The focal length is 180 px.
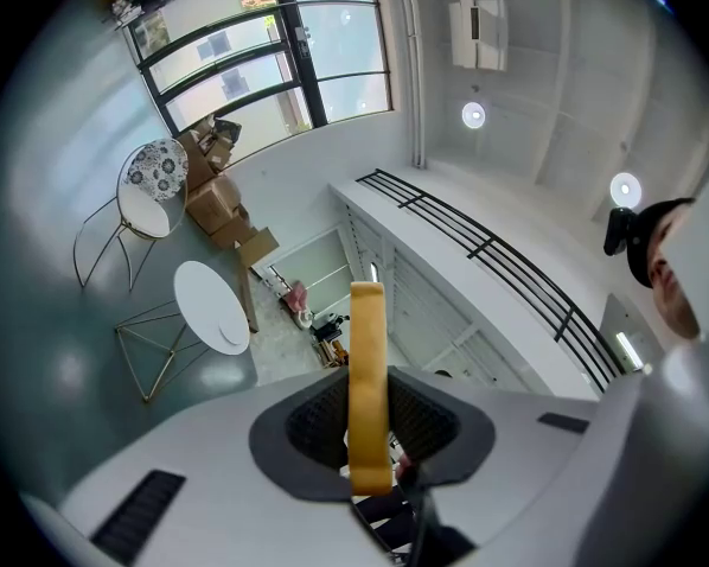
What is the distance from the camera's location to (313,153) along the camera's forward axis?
10.120ft

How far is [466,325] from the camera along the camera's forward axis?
2.301 meters

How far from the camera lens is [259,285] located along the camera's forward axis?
4.103m

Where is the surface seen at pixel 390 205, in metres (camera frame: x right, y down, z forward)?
(0.592, -1.288, 2.786)

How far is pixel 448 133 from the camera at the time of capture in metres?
3.538

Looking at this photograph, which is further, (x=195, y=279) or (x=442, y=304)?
(x=442, y=304)

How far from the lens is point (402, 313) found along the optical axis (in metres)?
4.661

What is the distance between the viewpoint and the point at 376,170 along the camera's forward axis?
3.939 metres

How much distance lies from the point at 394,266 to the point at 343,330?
14.876 feet

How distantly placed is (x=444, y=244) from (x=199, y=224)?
3361 mm

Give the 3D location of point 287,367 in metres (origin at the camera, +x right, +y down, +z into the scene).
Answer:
(-1.290, 1.602, 3.162)

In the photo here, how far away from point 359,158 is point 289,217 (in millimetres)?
2077

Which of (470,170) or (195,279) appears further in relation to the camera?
(470,170)

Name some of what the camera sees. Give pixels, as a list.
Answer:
- bread (368, 360)

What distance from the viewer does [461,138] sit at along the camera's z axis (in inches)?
132.13

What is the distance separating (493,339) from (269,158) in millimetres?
4401

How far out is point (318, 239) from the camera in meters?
4.695

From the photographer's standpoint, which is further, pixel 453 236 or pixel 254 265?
pixel 254 265
